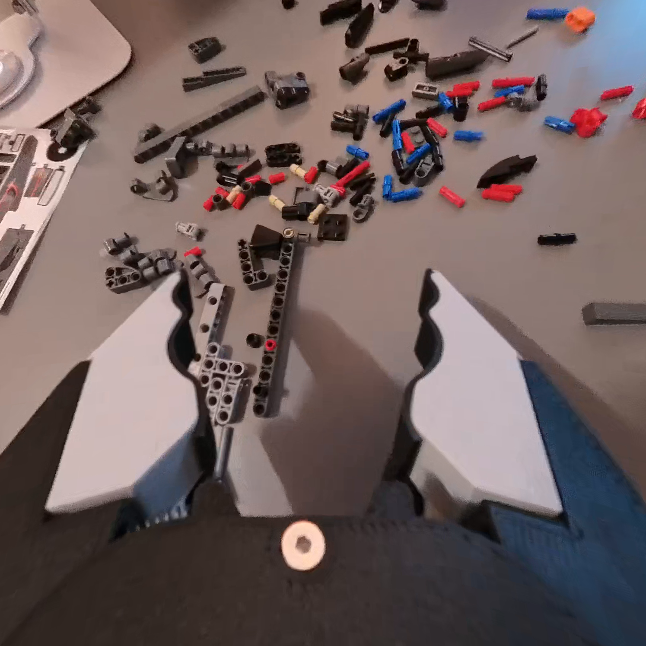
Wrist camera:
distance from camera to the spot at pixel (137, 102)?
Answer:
25.8 centimeters
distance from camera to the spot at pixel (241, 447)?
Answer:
17.5 centimeters
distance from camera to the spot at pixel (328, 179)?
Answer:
21.6 centimeters
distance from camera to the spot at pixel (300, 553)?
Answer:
5.4 centimeters
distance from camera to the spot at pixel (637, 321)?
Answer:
16.7 centimeters
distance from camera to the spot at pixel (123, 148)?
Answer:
24.5 centimeters
